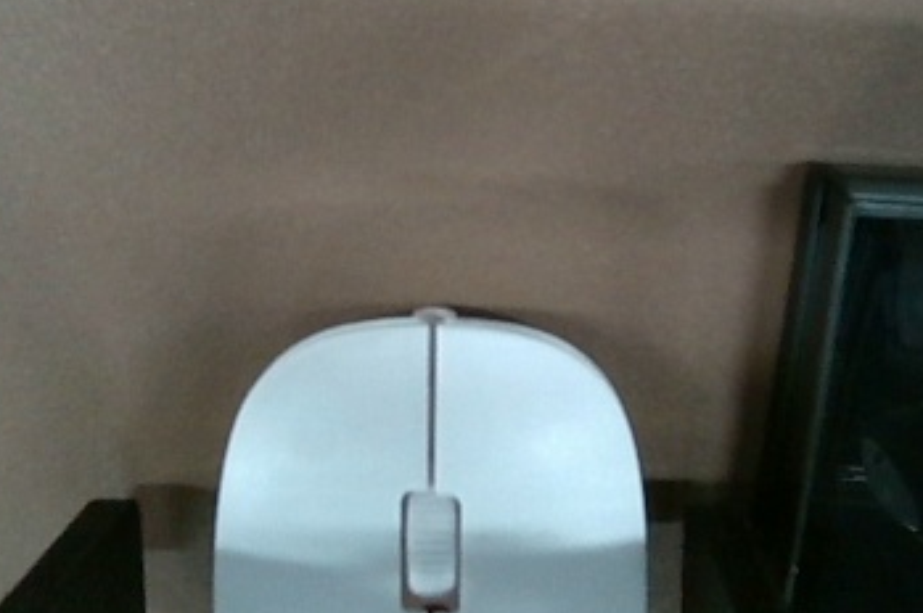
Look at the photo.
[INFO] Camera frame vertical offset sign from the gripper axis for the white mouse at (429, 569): up
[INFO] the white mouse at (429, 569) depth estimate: 5 inches
